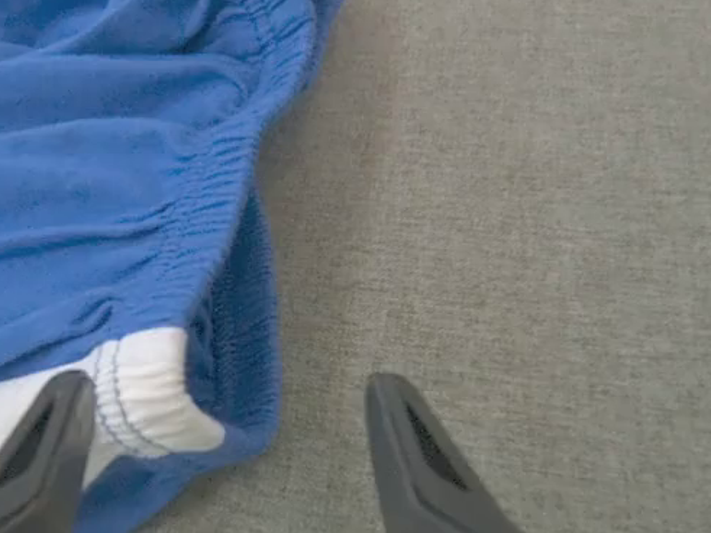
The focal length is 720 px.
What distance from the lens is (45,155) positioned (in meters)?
0.160

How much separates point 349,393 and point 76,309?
0.205 feet

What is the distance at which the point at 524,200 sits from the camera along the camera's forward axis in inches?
7.65

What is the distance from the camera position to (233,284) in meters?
0.154

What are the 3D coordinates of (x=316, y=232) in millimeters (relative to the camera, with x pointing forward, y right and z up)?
(187, -11, 9)

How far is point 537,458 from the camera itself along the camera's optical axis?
0.502 ft

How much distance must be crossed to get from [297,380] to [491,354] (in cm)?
4.4

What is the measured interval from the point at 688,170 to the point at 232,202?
12.4cm

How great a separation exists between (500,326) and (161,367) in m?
0.087

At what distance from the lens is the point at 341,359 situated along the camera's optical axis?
0.165 meters

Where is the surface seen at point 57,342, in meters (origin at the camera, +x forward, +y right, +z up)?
(0.139, -0.061, -0.016)

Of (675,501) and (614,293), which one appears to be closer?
(675,501)

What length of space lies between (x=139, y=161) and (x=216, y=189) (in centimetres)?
2.6

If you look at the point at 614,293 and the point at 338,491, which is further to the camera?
the point at 614,293

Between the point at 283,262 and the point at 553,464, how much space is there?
0.077 metres

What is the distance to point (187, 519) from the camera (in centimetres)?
14.4

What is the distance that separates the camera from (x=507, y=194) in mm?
195

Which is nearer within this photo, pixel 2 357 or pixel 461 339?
pixel 2 357

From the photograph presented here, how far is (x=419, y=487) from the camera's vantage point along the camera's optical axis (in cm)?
8.8

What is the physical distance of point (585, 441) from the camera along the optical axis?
0.509 ft

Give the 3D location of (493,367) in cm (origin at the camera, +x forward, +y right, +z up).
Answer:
(16.5, 2.9, -2.3)
